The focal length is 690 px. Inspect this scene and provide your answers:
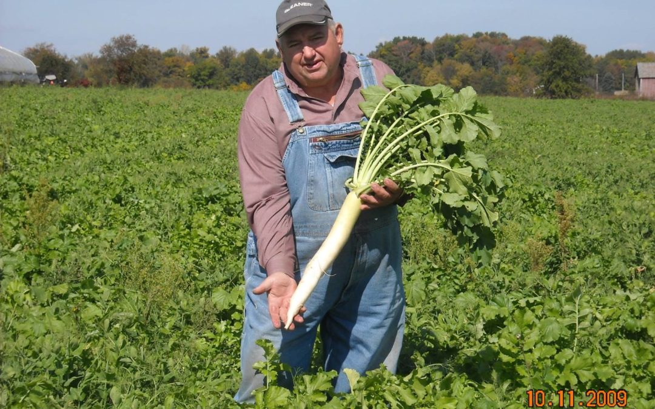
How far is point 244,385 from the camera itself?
329 centimetres

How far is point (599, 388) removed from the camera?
3.43 m

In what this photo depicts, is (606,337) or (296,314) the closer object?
(296,314)

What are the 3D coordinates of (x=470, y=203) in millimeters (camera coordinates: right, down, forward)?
(582, -5, 2818)

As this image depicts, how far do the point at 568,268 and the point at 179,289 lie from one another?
328 cm

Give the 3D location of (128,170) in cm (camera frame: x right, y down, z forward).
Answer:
(-306, -52, 1070)

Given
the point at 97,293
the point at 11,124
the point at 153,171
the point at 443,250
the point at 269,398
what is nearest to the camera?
the point at 269,398

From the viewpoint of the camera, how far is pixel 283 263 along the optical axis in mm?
2984

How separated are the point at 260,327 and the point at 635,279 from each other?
3.76 meters

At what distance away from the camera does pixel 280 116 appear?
2988mm

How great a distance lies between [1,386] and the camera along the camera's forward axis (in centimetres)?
356

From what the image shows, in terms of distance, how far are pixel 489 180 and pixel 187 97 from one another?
30889 millimetres

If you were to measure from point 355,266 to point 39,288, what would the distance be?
2744mm

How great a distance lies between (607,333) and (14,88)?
105 feet

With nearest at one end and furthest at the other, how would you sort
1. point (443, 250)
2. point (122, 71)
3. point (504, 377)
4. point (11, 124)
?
point (504, 377) < point (443, 250) < point (11, 124) < point (122, 71)

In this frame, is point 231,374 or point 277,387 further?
point 231,374

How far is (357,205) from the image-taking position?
2879 mm

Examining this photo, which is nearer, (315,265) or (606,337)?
(315,265)

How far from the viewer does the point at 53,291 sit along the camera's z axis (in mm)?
4895

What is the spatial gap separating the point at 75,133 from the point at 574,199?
36.1 ft

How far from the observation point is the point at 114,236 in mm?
6645

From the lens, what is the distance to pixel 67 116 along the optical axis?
61.8 ft

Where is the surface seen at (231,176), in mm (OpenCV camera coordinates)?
(-1428, -417, 10391)
